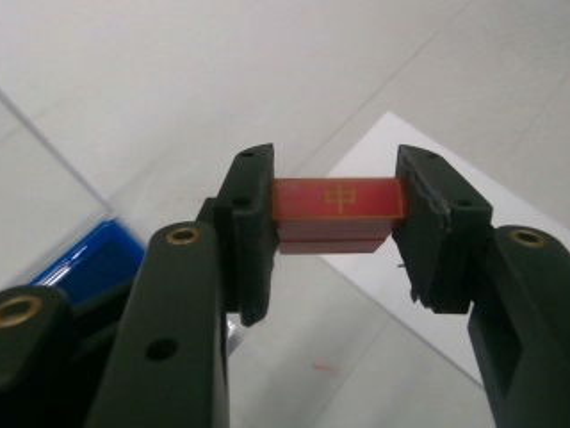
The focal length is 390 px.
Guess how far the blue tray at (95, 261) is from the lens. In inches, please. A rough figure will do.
7
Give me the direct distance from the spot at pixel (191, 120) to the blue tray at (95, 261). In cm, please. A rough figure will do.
10
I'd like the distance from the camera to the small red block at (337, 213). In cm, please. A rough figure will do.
10
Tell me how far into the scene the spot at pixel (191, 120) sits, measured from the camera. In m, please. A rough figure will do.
0.24
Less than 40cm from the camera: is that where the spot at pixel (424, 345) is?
yes
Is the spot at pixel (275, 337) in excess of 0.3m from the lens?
no
